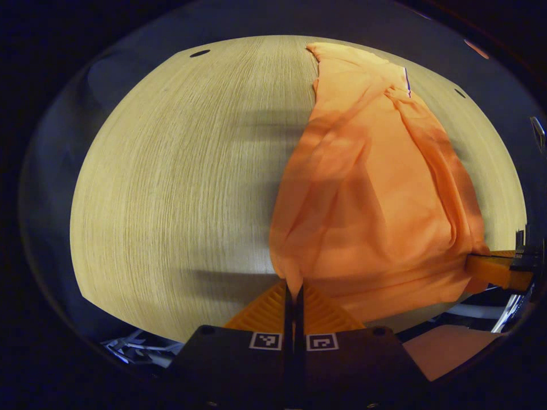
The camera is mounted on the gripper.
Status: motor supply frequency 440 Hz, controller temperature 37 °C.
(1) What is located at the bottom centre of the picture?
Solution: It is a gripper with two jaws, closed together.
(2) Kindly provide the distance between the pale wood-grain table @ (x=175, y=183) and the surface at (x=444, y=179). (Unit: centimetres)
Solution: 30.9 cm
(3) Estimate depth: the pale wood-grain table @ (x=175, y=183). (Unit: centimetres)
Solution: 16.8 cm
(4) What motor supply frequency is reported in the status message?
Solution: 440 Hz
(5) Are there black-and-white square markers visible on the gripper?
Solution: Yes, there are black-and-white square markers on the gripper.
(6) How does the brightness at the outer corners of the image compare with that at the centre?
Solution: The outer corners are much darker than the centre.
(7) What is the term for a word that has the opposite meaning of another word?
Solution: An antonym
